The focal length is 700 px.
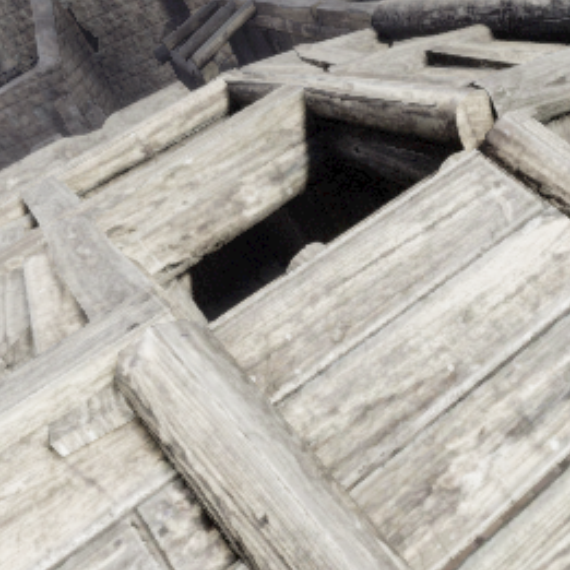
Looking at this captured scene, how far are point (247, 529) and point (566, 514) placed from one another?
1.41 metres

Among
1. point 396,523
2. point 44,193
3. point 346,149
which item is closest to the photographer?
point 396,523

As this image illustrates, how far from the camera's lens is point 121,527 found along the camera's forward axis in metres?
3.40

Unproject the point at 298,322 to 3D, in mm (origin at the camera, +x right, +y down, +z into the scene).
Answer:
(100, 201, 3811)

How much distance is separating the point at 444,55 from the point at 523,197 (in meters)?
2.77

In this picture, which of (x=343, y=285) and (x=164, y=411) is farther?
(x=343, y=285)

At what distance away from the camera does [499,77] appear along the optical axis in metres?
4.44

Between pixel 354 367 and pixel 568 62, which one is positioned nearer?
pixel 354 367

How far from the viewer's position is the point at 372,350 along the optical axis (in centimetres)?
362

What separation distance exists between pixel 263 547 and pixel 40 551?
1134 millimetres

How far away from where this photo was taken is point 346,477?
10.8 ft

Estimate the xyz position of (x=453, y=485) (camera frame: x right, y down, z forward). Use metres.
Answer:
(0.80, 0.94, 3.15)

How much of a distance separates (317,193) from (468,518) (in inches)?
252

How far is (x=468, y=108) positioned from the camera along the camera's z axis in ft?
14.2

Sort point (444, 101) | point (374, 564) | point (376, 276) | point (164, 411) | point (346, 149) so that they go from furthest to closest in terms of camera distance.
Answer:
point (346, 149) → point (444, 101) → point (376, 276) → point (164, 411) → point (374, 564)

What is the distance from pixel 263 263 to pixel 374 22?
4369mm

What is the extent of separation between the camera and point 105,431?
360 centimetres

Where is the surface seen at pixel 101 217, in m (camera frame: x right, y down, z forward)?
(-1.40, -0.54, 6.01)

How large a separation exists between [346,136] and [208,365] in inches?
127

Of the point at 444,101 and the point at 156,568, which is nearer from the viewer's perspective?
the point at 156,568

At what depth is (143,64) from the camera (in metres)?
35.5

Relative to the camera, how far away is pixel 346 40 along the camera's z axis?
8652 millimetres

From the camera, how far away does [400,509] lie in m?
3.15
